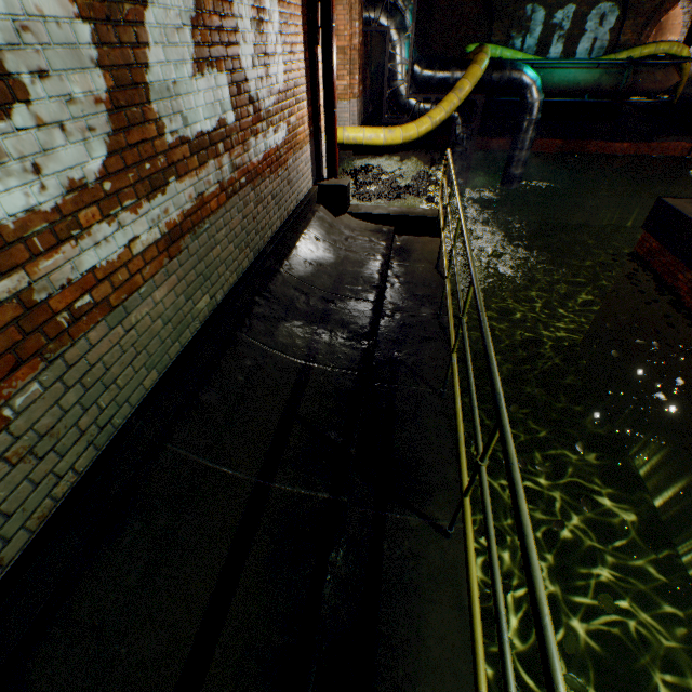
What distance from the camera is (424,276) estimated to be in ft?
16.4

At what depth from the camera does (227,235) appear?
3297mm

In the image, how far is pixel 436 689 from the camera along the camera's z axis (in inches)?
71.5

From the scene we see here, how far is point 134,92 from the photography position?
6.71 ft

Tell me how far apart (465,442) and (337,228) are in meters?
6.09

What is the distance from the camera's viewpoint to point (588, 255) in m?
16.2

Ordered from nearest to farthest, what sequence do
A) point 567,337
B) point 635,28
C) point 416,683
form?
1. point 416,683
2. point 567,337
3. point 635,28

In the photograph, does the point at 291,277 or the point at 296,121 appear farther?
the point at 296,121

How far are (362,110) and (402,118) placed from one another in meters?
1.26

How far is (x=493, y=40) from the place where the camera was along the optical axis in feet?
48.5

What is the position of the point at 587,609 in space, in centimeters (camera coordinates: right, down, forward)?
(425, 463, 609)

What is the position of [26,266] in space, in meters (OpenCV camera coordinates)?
(-1.44, -0.36, 1.56)

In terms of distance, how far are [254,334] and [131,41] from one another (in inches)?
86.3

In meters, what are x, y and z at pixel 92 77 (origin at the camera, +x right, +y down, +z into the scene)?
(-1.30, -1.38, 1.77)

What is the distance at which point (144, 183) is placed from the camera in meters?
2.20

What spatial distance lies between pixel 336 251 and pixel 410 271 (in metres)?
1.13

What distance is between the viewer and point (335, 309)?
4.13 metres

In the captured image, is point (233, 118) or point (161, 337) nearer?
point (161, 337)

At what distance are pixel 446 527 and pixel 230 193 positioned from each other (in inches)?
131

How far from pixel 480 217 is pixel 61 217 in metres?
18.9

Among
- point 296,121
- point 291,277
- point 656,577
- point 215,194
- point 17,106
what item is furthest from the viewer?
point 656,577

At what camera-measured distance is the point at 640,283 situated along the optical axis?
7.81 metres

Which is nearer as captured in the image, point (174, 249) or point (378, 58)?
point (174, 249)
